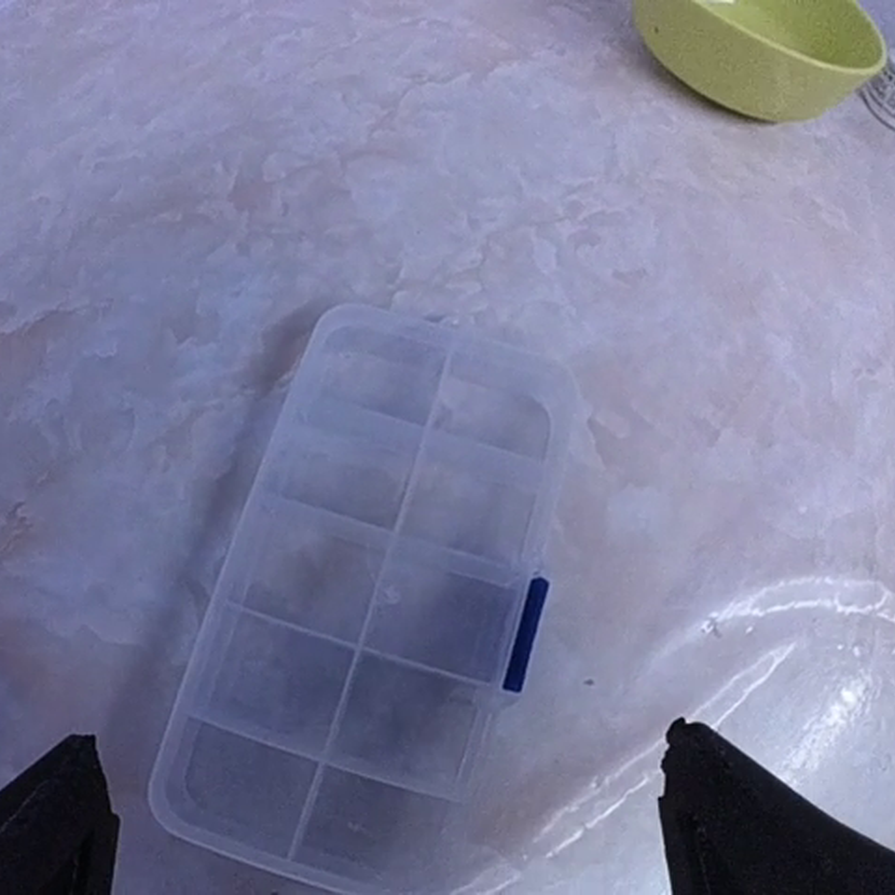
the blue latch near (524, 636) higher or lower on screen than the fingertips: higher
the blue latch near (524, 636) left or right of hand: right
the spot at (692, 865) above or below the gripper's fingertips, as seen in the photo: below
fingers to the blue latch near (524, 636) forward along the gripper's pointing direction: 2.0 inches
